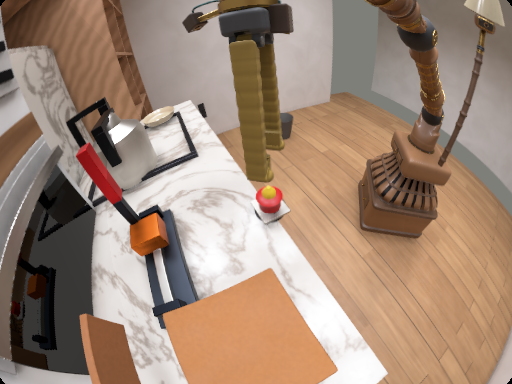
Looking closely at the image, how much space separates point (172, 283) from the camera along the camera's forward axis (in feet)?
0.982

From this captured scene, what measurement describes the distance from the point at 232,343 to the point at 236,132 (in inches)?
98.77

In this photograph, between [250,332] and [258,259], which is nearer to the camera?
[250,332]

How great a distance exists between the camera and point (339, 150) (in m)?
1.989

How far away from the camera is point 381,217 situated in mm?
1109

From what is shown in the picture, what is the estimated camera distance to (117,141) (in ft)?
1.396

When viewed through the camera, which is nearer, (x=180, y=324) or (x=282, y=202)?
(x=180, y=324)

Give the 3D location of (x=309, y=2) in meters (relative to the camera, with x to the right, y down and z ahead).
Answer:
(0.727, -2.573, 1.595)

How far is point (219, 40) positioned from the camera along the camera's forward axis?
164.4 cm

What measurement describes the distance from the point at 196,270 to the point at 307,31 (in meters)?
2.985

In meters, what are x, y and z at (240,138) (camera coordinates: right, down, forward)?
(-0.195, -0.674, 2.334)

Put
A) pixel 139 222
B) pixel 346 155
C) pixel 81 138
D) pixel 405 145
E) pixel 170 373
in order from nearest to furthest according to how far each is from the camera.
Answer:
pixel 170 373, pixel 139 222, pixel 81 138, pixel 405 145, pixel 346 155

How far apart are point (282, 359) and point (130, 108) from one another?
1.218m

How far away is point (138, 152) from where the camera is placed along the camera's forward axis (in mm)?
491

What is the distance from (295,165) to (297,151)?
9.59 inches

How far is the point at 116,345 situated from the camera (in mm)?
108

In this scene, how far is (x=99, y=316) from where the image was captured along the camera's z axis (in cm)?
25.7

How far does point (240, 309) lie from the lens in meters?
0.157

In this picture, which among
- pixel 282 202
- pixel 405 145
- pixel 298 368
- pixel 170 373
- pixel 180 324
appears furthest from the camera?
pixel 405 145

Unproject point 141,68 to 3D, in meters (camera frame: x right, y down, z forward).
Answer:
(-1.213, -1.308, 1.464)

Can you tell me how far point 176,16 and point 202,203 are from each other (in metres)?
2.118

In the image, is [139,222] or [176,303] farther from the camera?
[139,222]

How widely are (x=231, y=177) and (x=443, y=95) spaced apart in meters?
1.028
